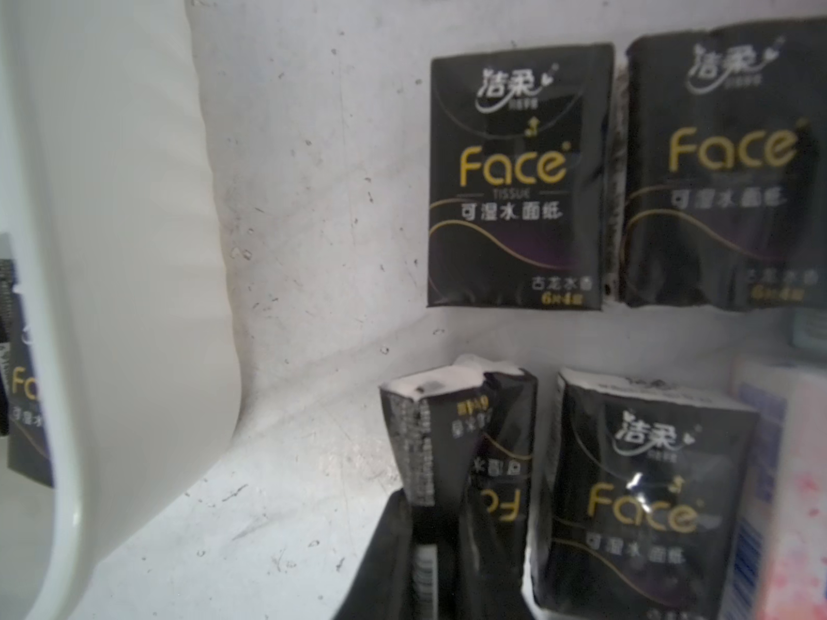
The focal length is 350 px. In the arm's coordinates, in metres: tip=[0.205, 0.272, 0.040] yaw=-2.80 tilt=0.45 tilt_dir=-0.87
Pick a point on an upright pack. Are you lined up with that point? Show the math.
Upright pack: at (462, 430)
Where the gripper would land: (439, 508)
Error right in the image ≈ 0.007 m
Error up in the image ≈ 0.027 m
Image right, in the arm's axes = (cos(yaw), sin(yaw)) = (cos(-2.80), sin(-2.80)) = (-0.942, -0.335)
Image up, in the arm's axes = (-sin(yaw), cos(yaw)) = (0.335, -0.942)
Move = error right × image right + error up × image up = 0.007 × (-0.942, -0.335) + 0.027 × (0.335, -0.942) = (0.002, -0.028) m
New position = tip + move = (0.205, 0.272) + (0.002, -0.028) = (0.207, 0.244) m
Length of the move = √(0.002² + (-0.028)²) = 0.028 m
Lined up (within 0.02 m)? 0.028 ≥ 0.02, so no
